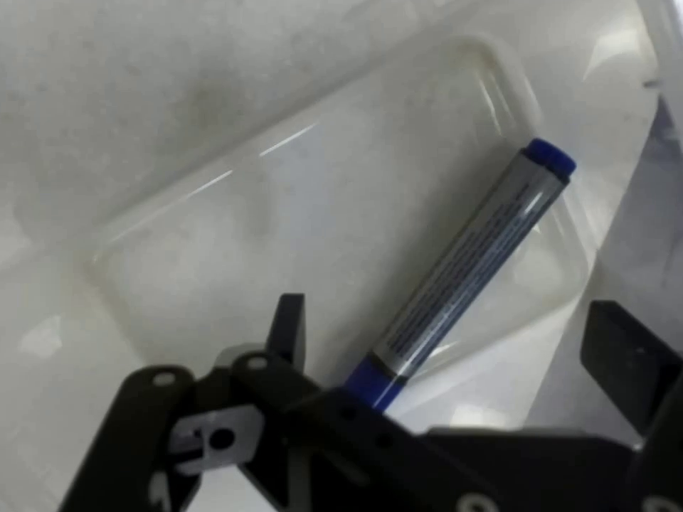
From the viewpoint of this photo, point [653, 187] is 185 millimeters away.
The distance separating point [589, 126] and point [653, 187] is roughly 34 millimeters.
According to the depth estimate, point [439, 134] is 176 millimeters from the camera.
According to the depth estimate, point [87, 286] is 184 millimeters from the camera.
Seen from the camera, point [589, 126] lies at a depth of 178 millimeters.
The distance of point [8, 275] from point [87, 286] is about 26 millimeters.
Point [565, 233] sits 189 millimeters from the camera.
